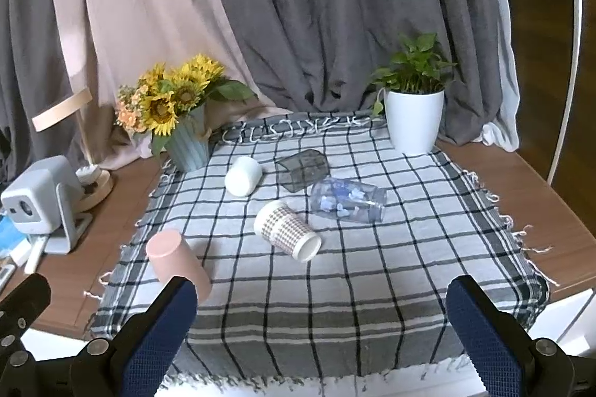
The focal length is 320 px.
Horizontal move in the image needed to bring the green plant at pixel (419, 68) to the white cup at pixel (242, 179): left.
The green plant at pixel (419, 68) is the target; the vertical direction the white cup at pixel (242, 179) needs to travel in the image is up.
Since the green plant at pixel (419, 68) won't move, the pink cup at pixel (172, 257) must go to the right in the image to meet it.
